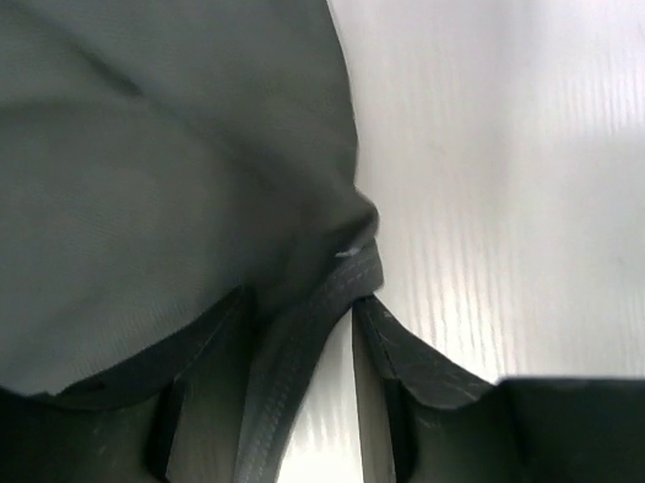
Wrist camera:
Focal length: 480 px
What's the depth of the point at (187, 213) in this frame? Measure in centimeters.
About 14.2 centimeters.
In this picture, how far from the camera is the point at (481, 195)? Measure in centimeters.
Roughly 15.7 centimeters from the viewpoint.
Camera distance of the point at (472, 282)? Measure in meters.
0.158 meters or so.
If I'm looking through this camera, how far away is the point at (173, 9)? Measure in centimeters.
Roughly 13.8 centimeters from the viewpoint.
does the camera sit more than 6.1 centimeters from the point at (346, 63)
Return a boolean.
true
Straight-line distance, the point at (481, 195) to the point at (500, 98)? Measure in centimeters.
3.2 centimeters or so.
